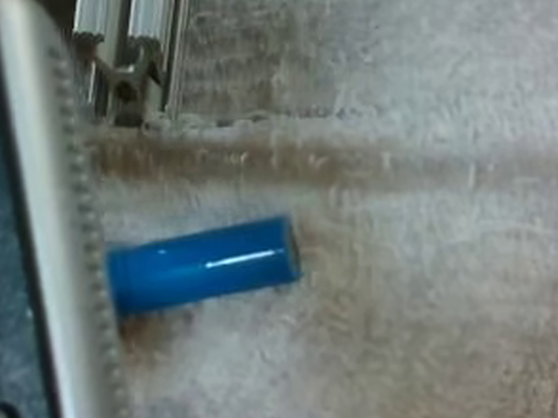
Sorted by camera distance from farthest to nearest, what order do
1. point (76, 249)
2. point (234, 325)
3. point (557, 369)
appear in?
1. point (234, 325)
2. point (557, 369)
3. point (76, 249)

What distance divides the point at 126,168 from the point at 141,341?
4.9cm

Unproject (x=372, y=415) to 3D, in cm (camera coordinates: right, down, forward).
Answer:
(2.5, 5.4, 30.2)

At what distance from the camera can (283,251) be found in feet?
0.97

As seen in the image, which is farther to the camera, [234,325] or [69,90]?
[234,325]

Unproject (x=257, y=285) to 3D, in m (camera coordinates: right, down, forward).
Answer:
(-0.006, 0.020, 0.303)

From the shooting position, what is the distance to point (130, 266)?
30.8cm

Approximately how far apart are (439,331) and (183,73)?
0.10 m

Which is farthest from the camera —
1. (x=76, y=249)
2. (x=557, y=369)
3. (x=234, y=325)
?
(x=234, y=325)

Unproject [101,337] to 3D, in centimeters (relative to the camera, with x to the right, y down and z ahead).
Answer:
(-2.5, 1.8, 16.3)

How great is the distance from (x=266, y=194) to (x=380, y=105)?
0.04m

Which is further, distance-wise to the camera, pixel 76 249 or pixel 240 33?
pixel 240 33

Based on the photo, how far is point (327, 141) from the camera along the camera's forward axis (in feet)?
1.03

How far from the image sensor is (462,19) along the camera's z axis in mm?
309

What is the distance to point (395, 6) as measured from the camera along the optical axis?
1.030ft

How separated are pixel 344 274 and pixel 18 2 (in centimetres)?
16.1

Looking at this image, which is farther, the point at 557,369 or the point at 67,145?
the point at 557,369

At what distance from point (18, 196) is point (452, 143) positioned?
17.0 cm

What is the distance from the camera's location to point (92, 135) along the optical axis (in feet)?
1.06

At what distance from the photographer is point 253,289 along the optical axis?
30.6 cm

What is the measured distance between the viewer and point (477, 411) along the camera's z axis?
0.30 m

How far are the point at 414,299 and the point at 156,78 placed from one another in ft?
0.30

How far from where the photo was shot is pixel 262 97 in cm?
31.9
